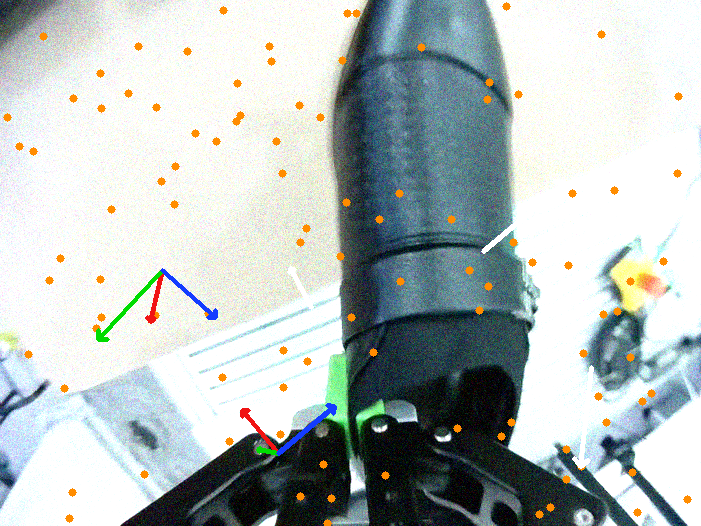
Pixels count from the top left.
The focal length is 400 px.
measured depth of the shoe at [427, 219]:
5.3 in.
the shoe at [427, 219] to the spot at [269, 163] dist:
9.3 in.
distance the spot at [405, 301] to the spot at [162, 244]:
11.4 in.
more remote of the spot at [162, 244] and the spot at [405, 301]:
The spot at [162, 244].
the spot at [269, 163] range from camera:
13.2 in.
